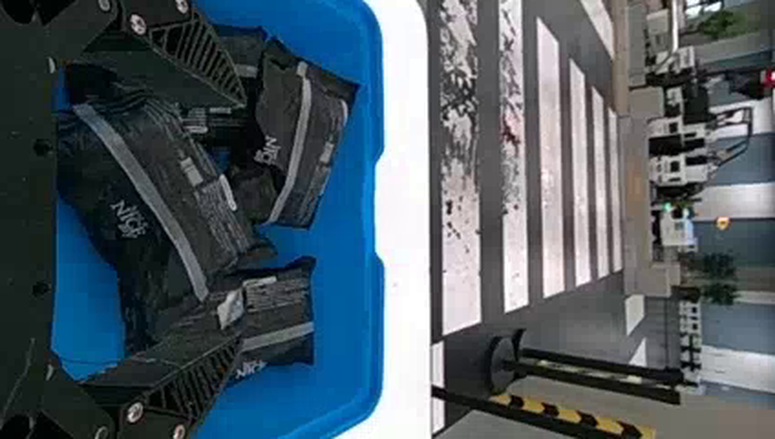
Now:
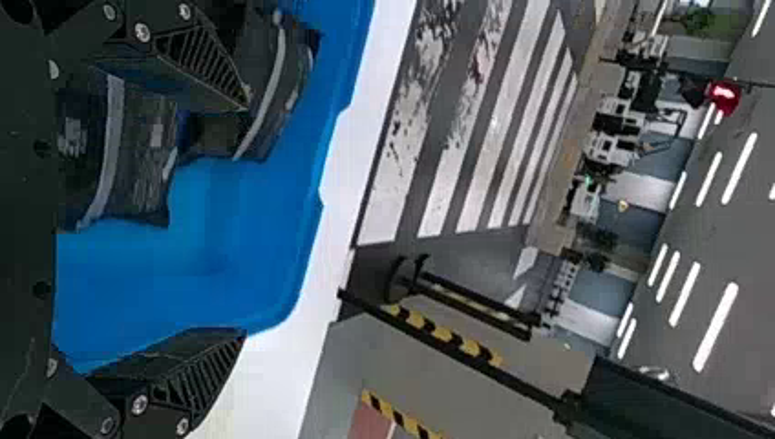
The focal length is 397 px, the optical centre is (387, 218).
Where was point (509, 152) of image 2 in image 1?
[571, 200]
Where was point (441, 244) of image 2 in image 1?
[533, 314]
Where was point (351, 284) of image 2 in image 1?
[449, 382]
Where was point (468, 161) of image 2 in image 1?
[533, 221]
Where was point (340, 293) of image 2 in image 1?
[439, 392]
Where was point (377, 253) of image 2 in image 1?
[467, 339]
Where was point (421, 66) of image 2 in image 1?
[455, 144]
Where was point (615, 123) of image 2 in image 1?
[673, 142]
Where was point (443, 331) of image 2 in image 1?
[568, 413]
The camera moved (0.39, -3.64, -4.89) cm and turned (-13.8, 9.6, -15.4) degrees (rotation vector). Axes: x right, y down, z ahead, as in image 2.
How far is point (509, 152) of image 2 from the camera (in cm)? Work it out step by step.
In image 1: (571, 200)
Lens distortion: small
Corrected for the turn = (571, 200) rotated by (13.8, -9.6, 15.4) degrees = (510, 146)
Disparity in y = 146 - 152 = -6 px, too small to triangulate
Depth ≈ 390.1 cm
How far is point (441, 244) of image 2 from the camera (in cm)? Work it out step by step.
In image 1: (533, 314)
Lens distortion: small
Corrected for the turn = (533, 314) rotated by (13.8, -9.6, 15.4) degrees = (442, 239)
Disparity in y = 239 - 244 = -5 px, too small to triangulate
Depth ≈ 315.5 cm
